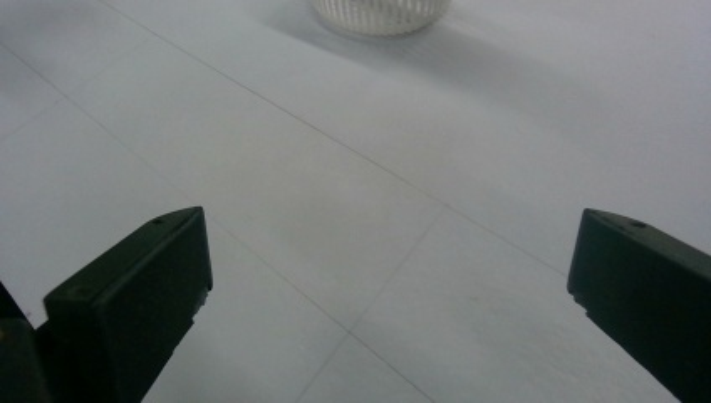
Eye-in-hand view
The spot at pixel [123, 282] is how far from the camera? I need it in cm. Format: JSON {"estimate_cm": 6.0}
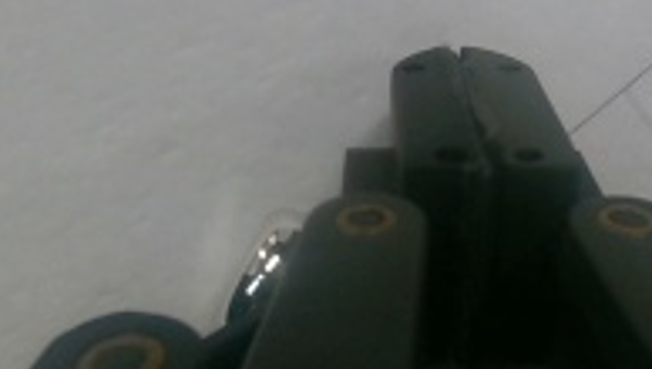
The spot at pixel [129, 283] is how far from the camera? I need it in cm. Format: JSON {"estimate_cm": 10.6}
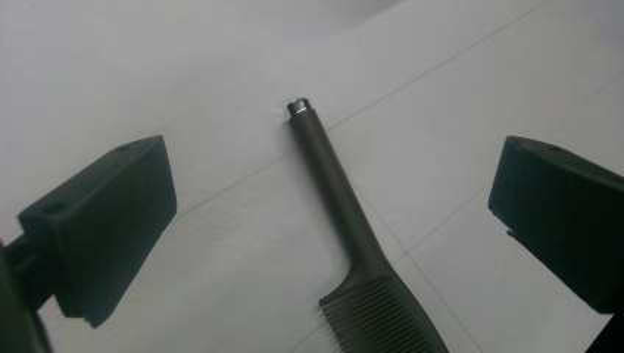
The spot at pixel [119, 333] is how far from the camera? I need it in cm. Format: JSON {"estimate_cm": 15.8}
